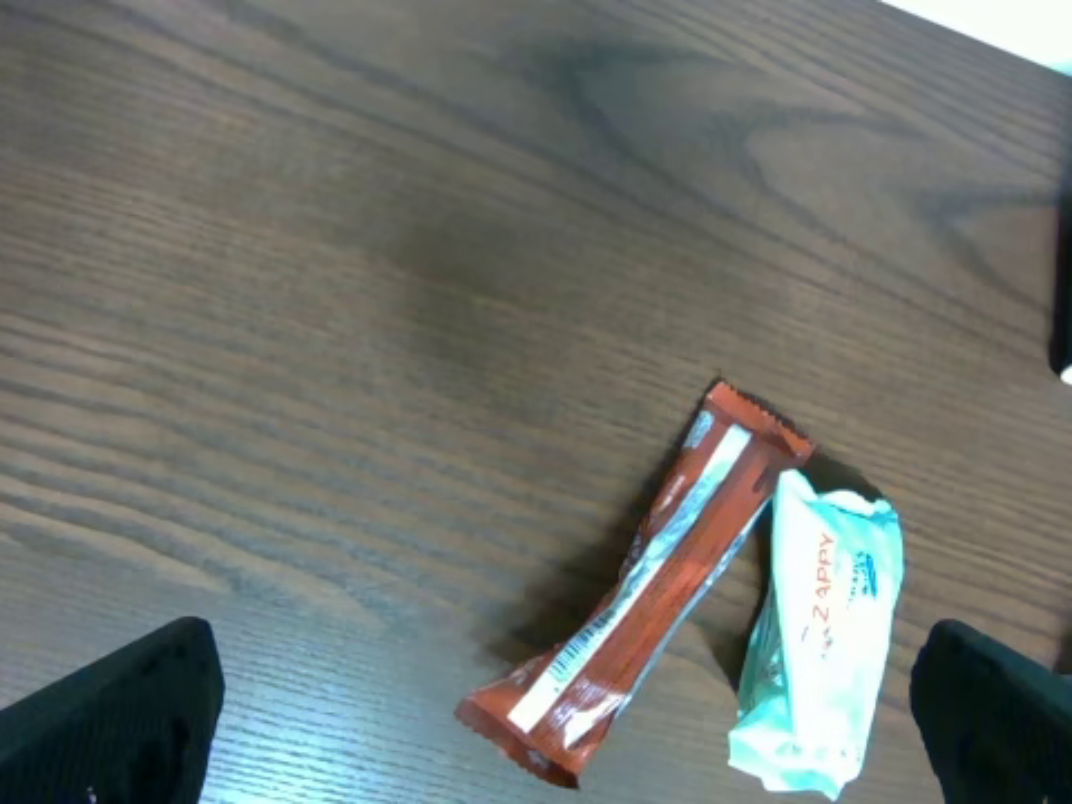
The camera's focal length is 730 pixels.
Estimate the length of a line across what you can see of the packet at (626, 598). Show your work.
Real size ≈ 17.3 cm
Edge pixels: (509, 756), (767, 411)
Apparent size = sqrt((767 - 509)^2 + (756 - 411)^2) = 431 px
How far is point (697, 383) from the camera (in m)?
0.321
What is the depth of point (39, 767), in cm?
6.5
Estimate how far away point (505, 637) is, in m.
0.291
